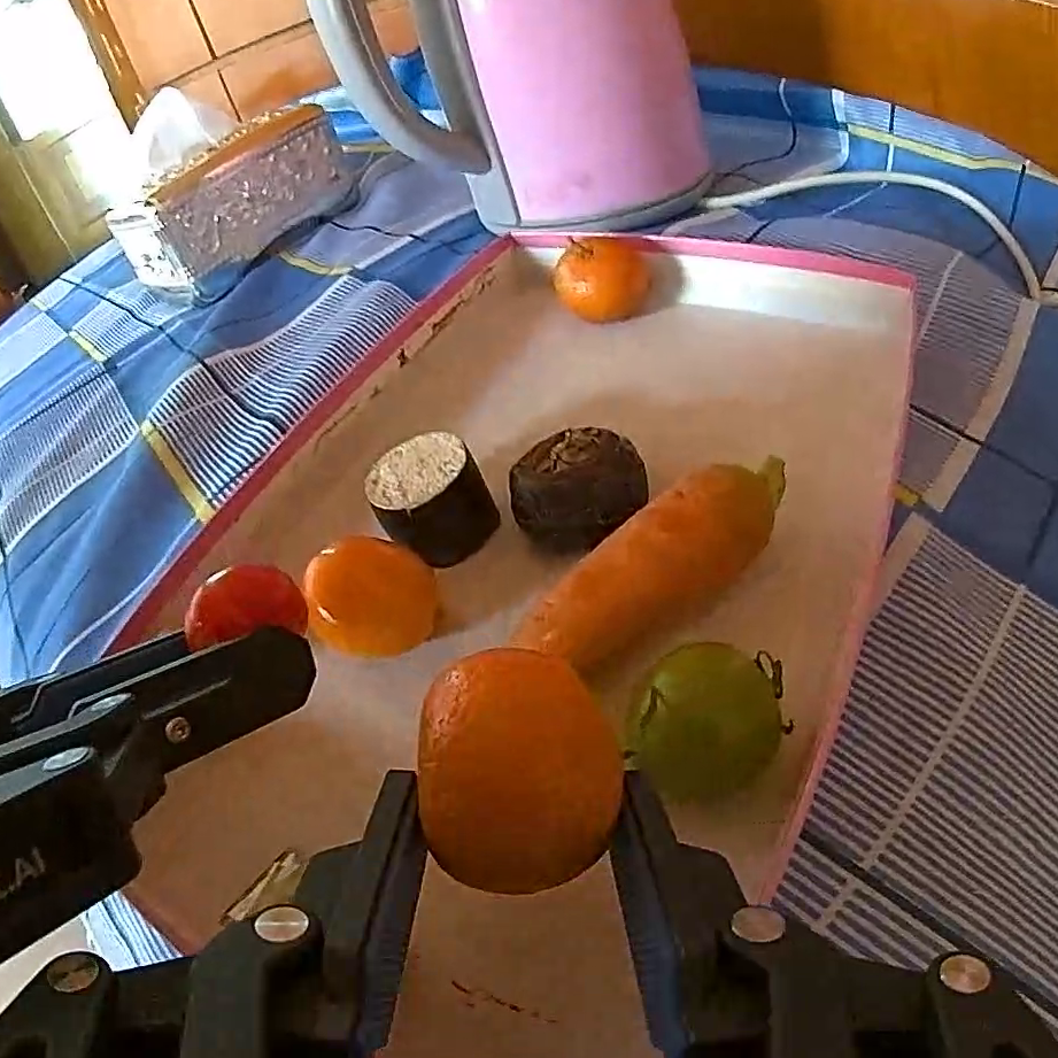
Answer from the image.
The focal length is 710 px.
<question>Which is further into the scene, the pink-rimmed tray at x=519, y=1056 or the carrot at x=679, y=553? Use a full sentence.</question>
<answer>Between the carrot at x=679, y=553 and the pink-rimmed tray at x=519, y=1056, the one that lies farther from the camera is the carrot.</answer>
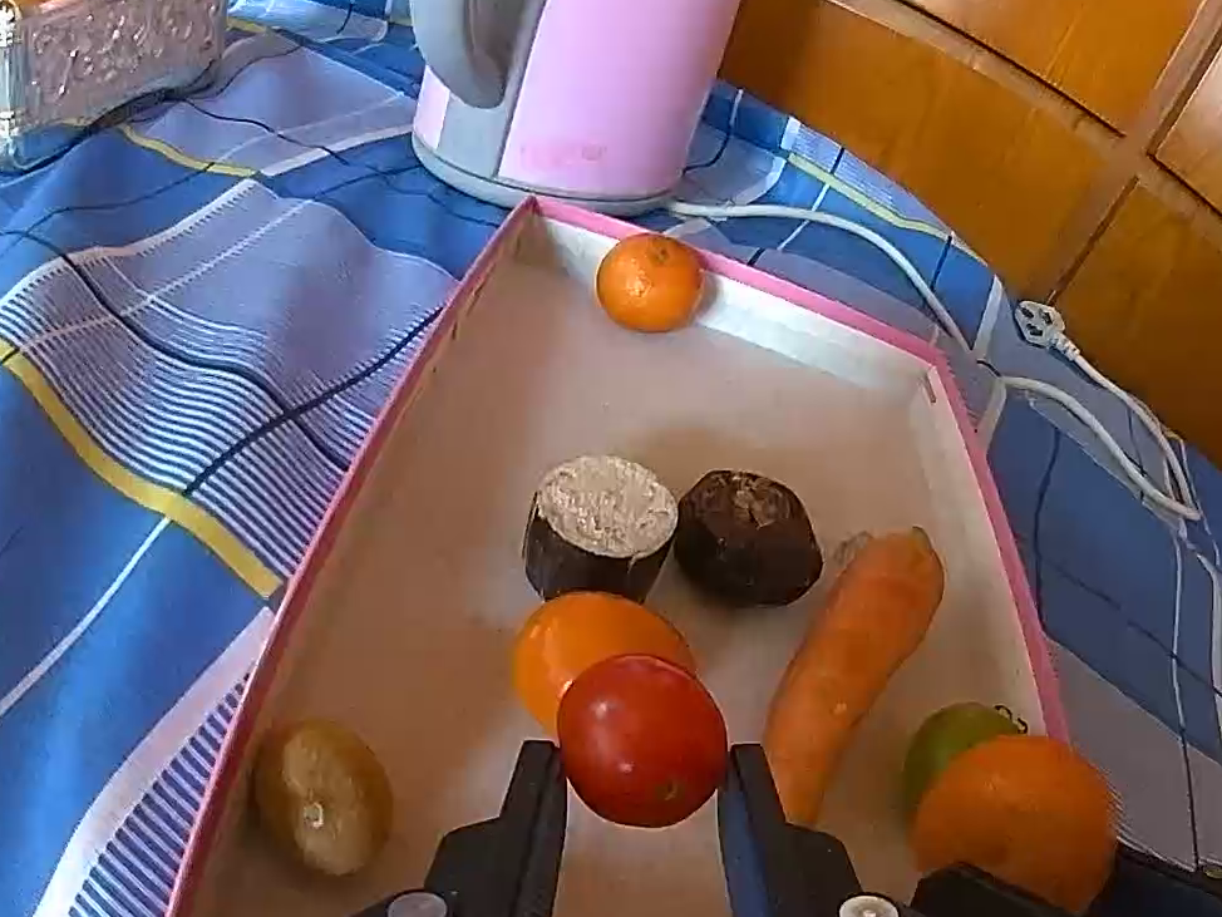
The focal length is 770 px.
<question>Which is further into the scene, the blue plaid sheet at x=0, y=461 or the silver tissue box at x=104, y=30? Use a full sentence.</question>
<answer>Between the silver tissue box at x=104, y=30 and the blue plaid sheet at x=0, y=461, the one that lies farther from the camera is the silver tissue box.</answer>
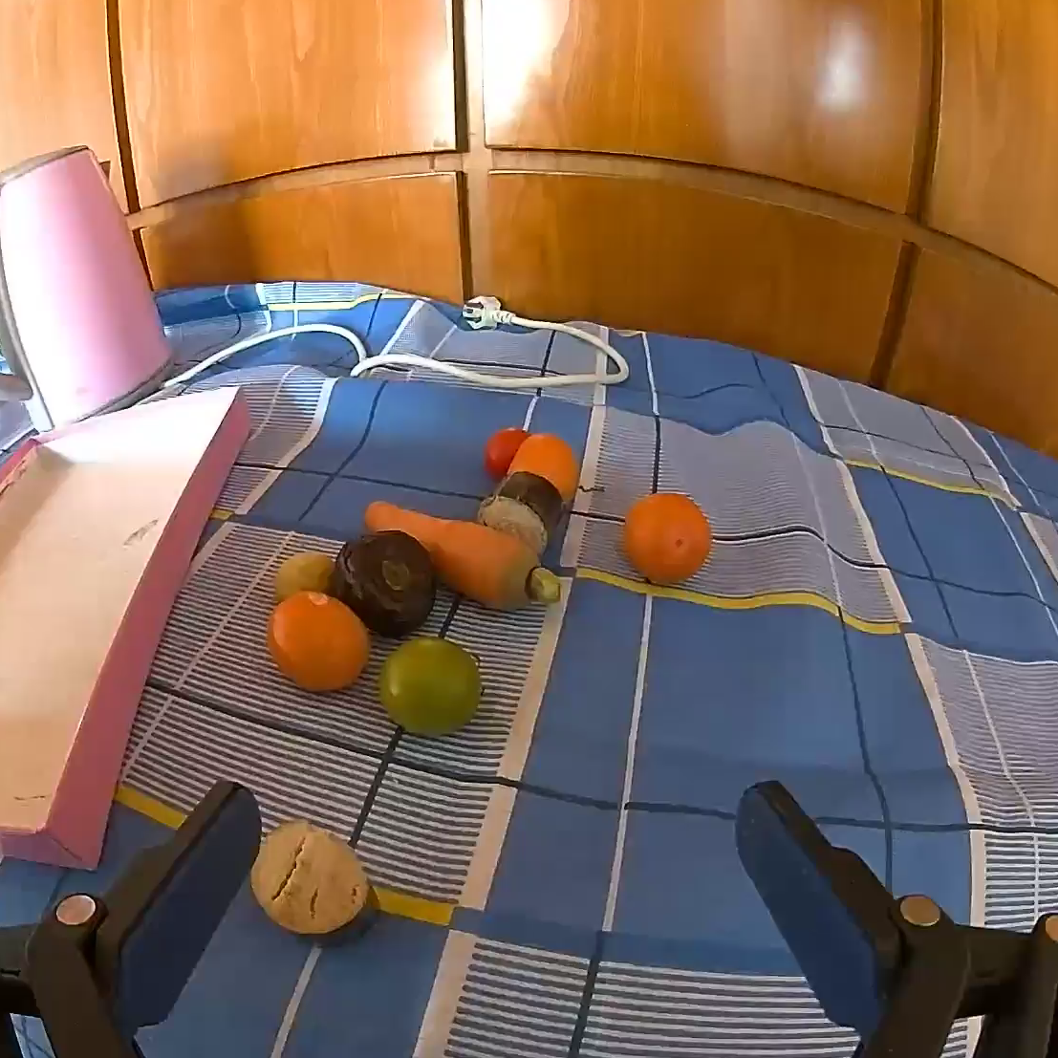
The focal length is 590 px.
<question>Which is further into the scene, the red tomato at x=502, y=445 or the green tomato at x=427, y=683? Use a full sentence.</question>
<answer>Between the green tomato at x=427, y=683 and the red tomato at x=502, y=445, the one that lies farther from the camera is the red tomato.</answer>
